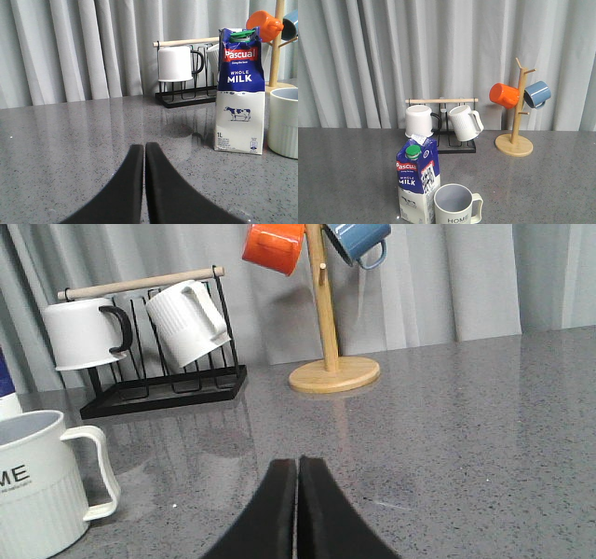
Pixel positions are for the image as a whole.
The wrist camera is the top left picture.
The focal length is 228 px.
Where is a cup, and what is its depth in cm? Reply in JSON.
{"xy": [284, 122], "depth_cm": 35.6}
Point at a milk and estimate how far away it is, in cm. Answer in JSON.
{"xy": [240, 93], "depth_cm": 35.6}
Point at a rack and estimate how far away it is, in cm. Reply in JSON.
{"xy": [186, 96], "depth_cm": 71.0}
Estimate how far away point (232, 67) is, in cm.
34.9
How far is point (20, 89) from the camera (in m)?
0.742
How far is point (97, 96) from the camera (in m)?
0.776
